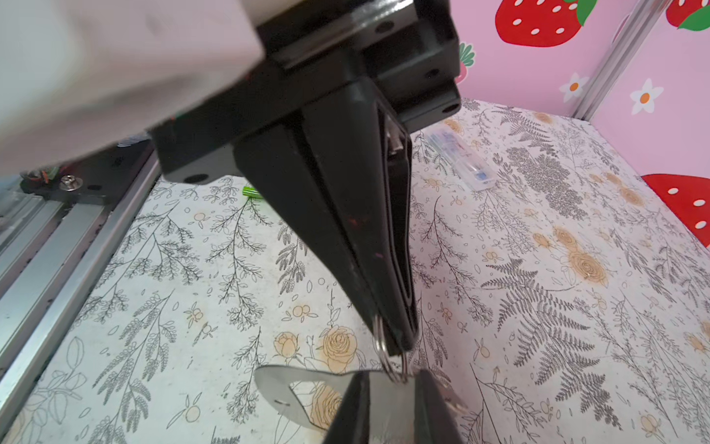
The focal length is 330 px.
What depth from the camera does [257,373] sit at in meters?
0.239

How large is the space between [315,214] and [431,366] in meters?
0.208

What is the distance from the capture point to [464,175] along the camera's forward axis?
440 millimetres

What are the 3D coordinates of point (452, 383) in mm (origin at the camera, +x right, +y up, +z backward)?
(78, -117, -257)

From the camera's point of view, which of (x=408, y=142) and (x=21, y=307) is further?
(x=21, y=307)

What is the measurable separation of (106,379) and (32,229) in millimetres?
144

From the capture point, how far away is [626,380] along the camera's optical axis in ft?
0.910

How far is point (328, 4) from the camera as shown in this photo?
0.089 m

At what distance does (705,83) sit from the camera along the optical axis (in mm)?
458

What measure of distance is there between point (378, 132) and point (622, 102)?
2.522 ft

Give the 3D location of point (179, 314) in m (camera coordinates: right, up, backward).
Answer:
(-0.127, -0.063, -0.266)

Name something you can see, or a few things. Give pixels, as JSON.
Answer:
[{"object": "metal ring", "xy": [381, 339]}]

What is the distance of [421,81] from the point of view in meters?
0.117

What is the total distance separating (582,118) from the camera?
2.241 feet

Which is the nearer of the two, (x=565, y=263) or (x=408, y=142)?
(x=408, y=142)

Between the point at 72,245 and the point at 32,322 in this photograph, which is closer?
the point at 32,322

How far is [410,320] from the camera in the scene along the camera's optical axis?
11.4cm

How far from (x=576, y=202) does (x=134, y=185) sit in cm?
53.8
